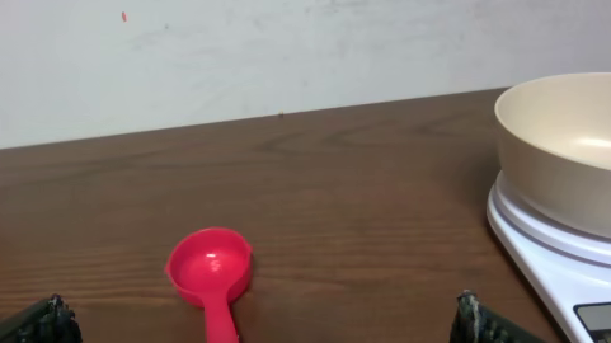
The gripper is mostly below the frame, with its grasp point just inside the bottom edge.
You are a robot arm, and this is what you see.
1. Which way to the scoop at [207, 269] from the tool tip, left or right?
Left.
2. Which way to the scale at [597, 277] from the tool tip, left or right?
Right.
3. How much farther forward along the gripper's pointing direction is the scale than the fingertips? Answer in cm. Don't use digits.
Fourteen centimetres.
